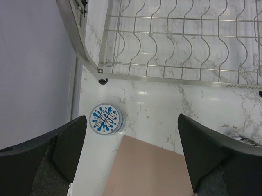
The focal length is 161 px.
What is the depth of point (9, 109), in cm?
26.6
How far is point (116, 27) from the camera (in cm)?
43.6
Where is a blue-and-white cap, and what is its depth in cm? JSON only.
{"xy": [106, 118], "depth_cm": 31.5}
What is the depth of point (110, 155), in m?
0.367
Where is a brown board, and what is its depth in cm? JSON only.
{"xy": [147, 167], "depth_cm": 35.0}
